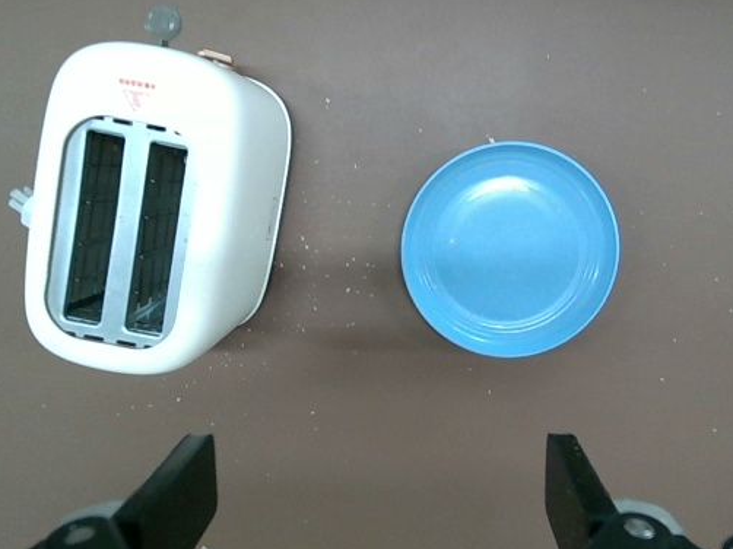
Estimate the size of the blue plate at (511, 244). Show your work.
Real size ≈ 19.8 cm
Edge pixels: (402, 249), (618, 249)
Size in pixels = 618 - 402 = 216 px
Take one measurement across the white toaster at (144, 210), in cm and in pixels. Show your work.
Real size ≈ 21.6 cm
Edge pixels: (118, 371), (172, 49)
Size in pixels = √((172 - 118)² + (371 - 49)²) = 326 px
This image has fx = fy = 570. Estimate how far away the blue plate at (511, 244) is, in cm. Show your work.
Distance from the camera = focal length × real size / size in pixels = 570 × 19.8 / 216 = 52.2 cm
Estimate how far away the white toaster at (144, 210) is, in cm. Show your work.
Distance from the camera = focal length × real size / size in pixels = 570 × 21.6 / 326 = 37.8 cm
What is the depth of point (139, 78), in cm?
35.6
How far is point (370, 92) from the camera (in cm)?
52.0
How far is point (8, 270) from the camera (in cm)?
53.1
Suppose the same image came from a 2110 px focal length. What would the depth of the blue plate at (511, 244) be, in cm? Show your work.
Distance from the camera = focal length × real size / size in pixels = 2110 × 19.8 / 216 = 193.4 cm
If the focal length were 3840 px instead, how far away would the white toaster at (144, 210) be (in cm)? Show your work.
Distance from the camera = focal length × real size / size in pixels = 3840 × 21.6 / 326 = 254.4 cm
